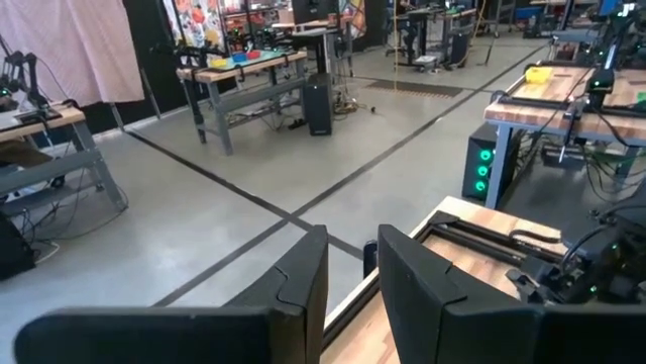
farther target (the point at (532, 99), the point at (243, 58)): point at (243, 58)
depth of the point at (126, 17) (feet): 13.1
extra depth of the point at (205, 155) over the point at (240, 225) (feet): 4.0
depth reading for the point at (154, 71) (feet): 15.2
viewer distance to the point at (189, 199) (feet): 9.2
